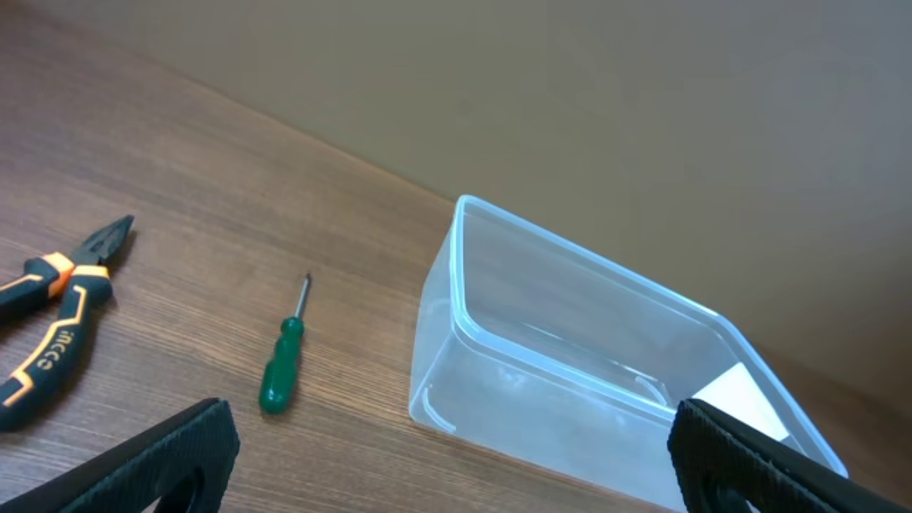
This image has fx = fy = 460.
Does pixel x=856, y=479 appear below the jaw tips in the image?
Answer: yes
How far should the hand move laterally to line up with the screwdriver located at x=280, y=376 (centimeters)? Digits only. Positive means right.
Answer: -10.4
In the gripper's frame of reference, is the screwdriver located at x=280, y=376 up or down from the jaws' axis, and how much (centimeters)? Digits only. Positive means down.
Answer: 10.9
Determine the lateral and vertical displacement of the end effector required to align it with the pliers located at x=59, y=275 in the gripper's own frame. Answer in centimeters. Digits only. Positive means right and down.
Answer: (-22.1, 4.8)
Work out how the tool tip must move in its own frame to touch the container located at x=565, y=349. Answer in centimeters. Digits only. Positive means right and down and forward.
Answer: (10.3, 20.4, 29.2)
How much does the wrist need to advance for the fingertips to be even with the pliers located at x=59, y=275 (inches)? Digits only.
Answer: 6.0
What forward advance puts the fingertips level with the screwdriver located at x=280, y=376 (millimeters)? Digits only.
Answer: 141
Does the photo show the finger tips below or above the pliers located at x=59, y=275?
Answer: below
